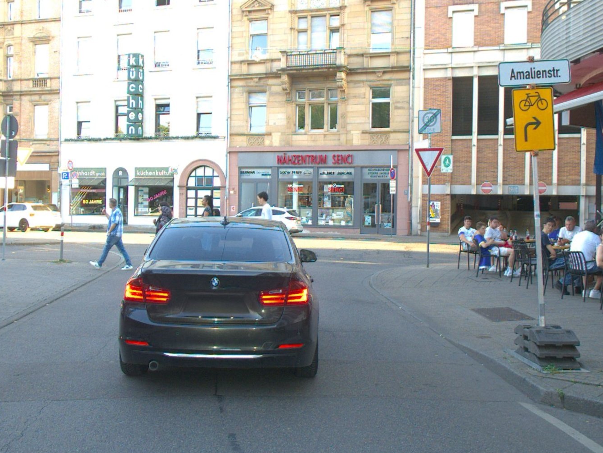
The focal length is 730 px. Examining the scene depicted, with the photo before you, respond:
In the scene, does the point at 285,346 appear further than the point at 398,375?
No

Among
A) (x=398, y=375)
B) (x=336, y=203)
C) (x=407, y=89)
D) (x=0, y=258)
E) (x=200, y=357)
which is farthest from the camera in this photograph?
(x=336, y=203)

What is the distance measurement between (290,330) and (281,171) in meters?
35.9

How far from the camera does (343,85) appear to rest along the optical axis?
39299 millimetres

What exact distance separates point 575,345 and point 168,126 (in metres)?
43.9

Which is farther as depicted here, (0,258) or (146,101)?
(146,101)

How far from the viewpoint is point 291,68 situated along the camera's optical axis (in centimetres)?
3999

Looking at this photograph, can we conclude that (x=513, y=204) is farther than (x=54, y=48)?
Yes

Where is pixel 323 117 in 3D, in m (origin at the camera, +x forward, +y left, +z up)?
(46.48, -1.43, 6.66)

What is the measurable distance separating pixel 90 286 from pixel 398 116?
27.4 meters

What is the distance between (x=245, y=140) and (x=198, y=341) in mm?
36828

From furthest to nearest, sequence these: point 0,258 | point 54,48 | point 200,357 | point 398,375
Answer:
point 54,48 > point 0,258 > point 398,375 > point 200,357

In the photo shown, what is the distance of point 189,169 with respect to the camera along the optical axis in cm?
4314

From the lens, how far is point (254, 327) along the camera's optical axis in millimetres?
5832

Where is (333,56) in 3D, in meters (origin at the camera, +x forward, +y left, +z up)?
(39.35, -1.72, 8.78)

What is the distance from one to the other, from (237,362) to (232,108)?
37377 mm

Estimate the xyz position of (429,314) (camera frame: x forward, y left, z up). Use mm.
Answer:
(11246, -1952, -1280)

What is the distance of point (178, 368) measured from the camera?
5.68 meters

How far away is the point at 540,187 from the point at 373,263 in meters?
19.4

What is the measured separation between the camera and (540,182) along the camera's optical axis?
37.0m

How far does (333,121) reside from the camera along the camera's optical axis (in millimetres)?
46280

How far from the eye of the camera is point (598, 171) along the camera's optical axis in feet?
47.3

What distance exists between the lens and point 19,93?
46.6m
